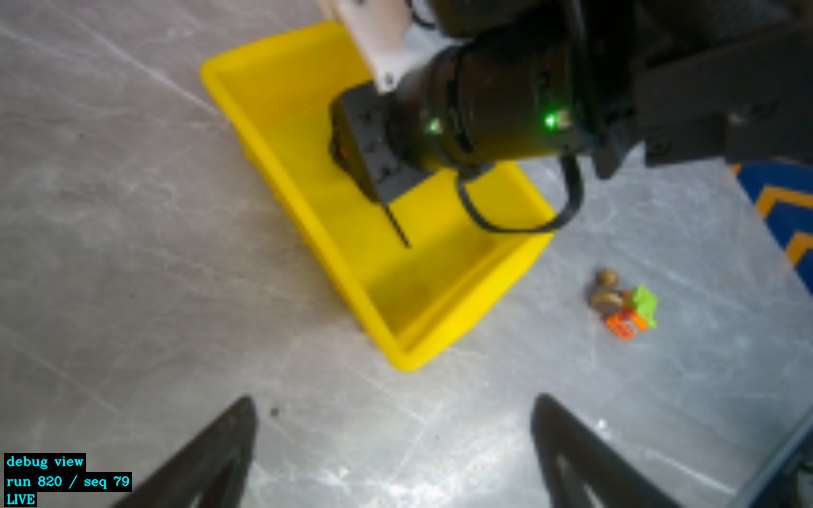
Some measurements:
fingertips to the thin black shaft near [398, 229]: 19.5 centimetres
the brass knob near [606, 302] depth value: 30.0 centimetres
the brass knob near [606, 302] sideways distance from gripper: 22.2 centimetres right
